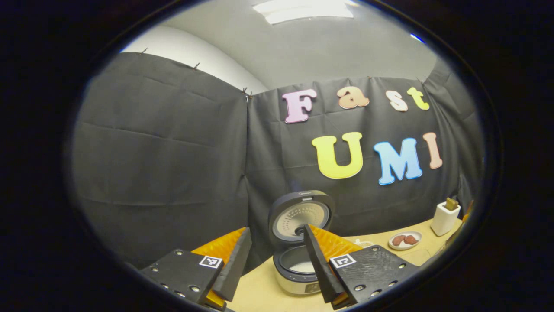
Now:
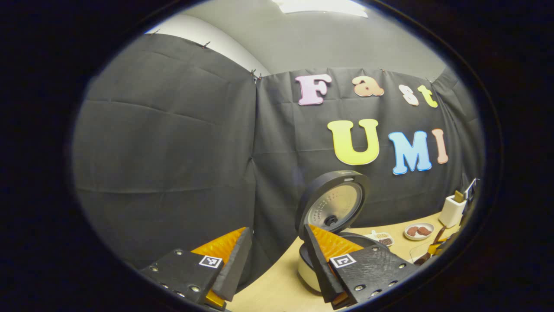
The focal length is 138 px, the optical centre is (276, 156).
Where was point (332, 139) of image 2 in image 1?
[316, 155]
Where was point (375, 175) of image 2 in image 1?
[360, 187]
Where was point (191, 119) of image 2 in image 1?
[188, 144]
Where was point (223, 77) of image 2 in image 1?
[214, 100]
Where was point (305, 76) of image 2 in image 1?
[292, 92]
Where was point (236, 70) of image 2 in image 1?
[227, 91]
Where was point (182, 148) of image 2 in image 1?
[182, 169]
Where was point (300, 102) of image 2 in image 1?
[287, 120]
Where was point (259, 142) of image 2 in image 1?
[251, 160]
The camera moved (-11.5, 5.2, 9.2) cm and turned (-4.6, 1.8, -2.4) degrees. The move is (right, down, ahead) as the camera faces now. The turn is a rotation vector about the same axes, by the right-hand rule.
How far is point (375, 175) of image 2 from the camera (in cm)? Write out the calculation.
In image 1: (360, 187)
Lens distortion: too large to triangulate
Depth by eye: about 70.9 cm
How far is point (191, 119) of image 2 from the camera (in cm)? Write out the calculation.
In image 1: (188, 144)
Lens distortion: too large to triangulate
Depth by eye: about 60.9 cm
